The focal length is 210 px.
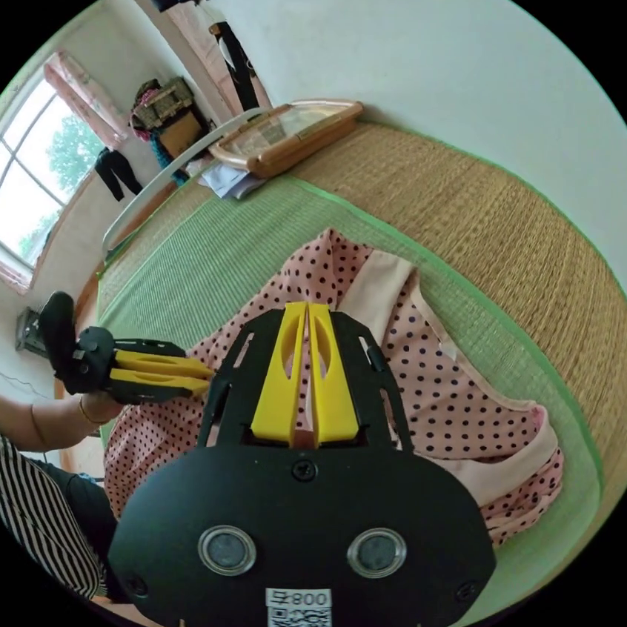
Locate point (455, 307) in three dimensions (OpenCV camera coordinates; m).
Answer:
(0.180, -0.008, 0.230)

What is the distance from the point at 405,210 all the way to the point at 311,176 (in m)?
0.228

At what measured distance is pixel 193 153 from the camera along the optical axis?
0.630m

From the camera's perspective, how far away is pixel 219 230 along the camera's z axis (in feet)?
1.404

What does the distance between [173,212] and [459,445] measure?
913mm

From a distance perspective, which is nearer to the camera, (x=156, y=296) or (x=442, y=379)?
(x=442, y=379)

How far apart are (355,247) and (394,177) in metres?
0.199

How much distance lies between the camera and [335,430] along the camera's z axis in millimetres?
61

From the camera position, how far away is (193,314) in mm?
354

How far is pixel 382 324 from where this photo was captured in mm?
240

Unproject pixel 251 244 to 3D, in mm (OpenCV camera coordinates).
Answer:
(-117, -132, 374)

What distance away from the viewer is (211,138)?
630mm

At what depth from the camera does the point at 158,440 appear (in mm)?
273

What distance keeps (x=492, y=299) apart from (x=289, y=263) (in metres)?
0.291

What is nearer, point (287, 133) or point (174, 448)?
point (174, 448)

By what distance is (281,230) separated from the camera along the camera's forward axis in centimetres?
36.3

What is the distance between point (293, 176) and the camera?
42.3 centimetres

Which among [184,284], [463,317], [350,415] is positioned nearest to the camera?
[350,415]

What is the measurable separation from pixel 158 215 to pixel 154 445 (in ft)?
2.576

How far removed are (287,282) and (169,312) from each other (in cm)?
28.5

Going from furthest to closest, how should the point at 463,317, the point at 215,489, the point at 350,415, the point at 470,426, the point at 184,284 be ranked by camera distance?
the point at 184,284, the point at 463,317, the point at 470,426, the point at 350,415, the point at 215,489

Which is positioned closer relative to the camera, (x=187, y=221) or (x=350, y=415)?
(x=350, y=415)

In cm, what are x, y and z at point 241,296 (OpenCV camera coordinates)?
(-11.8, -2.9, 33.2)
